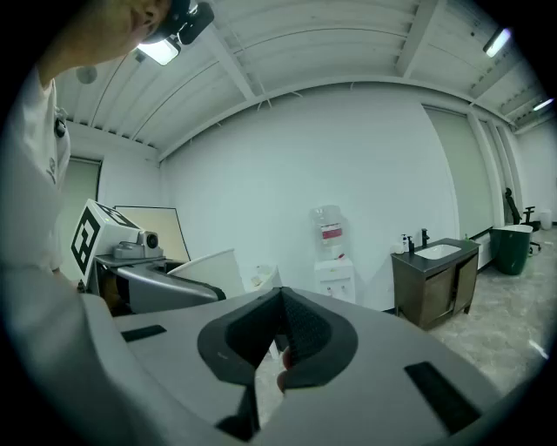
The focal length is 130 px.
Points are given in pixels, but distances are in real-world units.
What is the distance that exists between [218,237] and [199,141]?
1436 millimetres

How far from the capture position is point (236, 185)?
1.43 meters

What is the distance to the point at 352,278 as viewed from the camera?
885 mm

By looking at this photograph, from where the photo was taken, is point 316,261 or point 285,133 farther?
point 285,133

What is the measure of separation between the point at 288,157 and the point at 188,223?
5.204 ft

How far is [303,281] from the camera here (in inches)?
49.83

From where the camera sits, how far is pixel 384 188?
1.04 meters

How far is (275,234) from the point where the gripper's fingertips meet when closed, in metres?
1.22

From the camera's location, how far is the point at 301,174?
124.3 cm

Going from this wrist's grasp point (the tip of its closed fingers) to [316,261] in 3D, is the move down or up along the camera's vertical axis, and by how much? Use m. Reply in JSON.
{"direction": "down", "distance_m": 0.299}

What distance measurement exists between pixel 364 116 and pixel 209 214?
2.14 metres

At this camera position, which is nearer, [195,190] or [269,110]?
[269,110]

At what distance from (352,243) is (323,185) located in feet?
2.01

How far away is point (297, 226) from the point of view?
1.27 metres

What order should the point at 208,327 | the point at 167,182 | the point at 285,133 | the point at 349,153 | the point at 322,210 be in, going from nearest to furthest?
the point at 208,327 < the point at 322,210 < the point at 349,153 < the point at 285,133 < the point at 167,182

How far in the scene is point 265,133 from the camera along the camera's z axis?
1326 millimetres

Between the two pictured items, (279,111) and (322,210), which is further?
(279,111)

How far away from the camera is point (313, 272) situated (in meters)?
1.24

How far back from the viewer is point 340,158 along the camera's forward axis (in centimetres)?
114.1

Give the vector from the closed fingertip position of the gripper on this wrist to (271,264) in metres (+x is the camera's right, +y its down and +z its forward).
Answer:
(-0.084, 0.392, 1.239)

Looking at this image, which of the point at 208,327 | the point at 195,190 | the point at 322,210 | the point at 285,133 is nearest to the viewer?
the point at 208,327

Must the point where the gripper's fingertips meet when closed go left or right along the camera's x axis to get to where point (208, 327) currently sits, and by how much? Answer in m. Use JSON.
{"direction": "left", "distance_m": 0.027}

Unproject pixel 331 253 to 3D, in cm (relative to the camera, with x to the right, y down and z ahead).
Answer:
(39.9, 24.7, 96.9)

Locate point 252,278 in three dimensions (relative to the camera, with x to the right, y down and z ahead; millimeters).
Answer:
(-250, 522, 1156)

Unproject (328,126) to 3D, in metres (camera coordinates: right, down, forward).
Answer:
(0.508, -0.995, 1.151)

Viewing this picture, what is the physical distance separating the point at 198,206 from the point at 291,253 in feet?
4.38

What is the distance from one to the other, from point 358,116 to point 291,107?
74.6 cm
